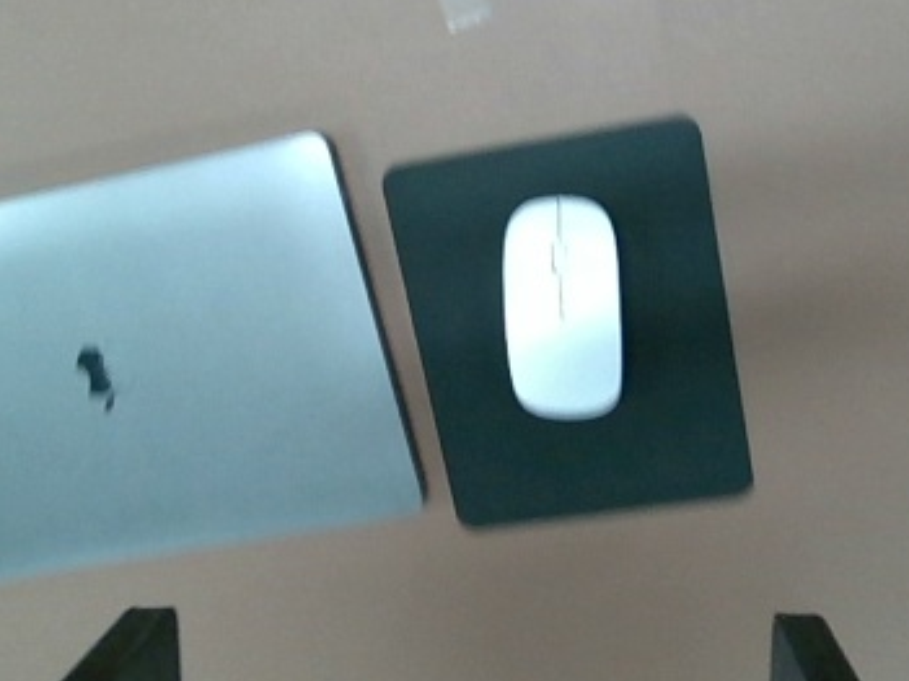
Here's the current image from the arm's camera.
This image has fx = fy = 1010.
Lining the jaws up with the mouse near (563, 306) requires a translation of two centimetres right and one centimetre up.
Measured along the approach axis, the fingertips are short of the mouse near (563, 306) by thirty-four centimetres.
